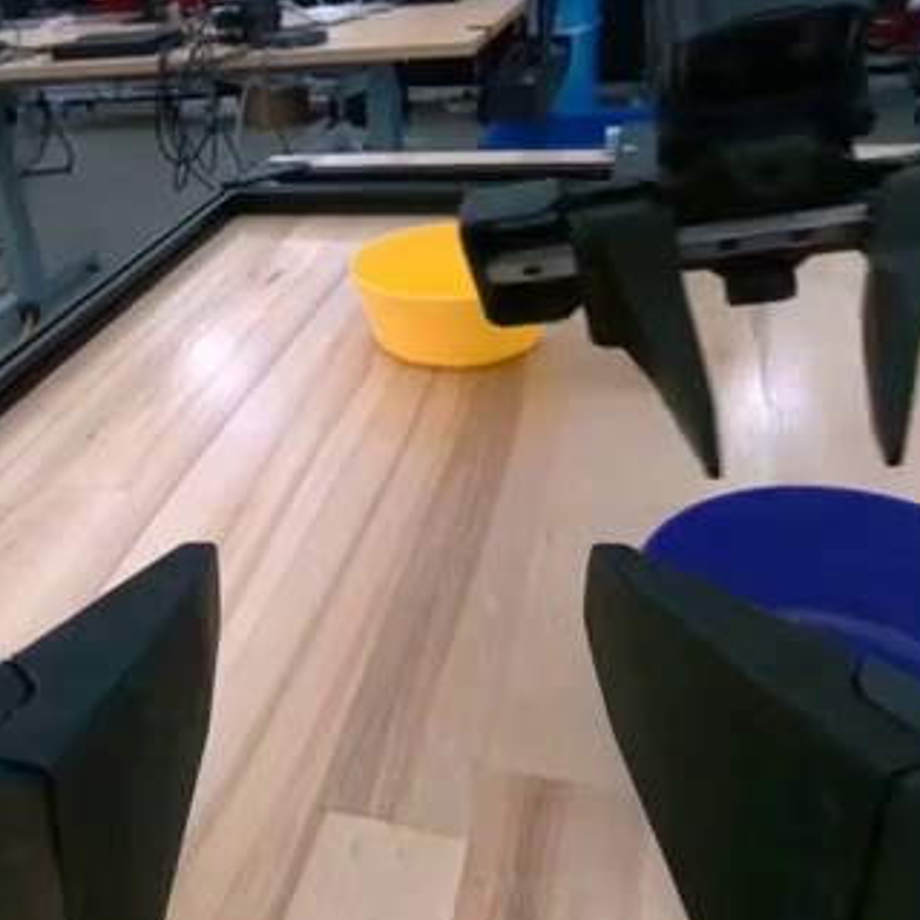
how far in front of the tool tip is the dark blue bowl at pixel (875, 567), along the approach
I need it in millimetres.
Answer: 165
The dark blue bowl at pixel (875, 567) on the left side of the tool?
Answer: no
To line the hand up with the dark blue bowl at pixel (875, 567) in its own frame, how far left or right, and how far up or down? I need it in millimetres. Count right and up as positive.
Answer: 164, -85
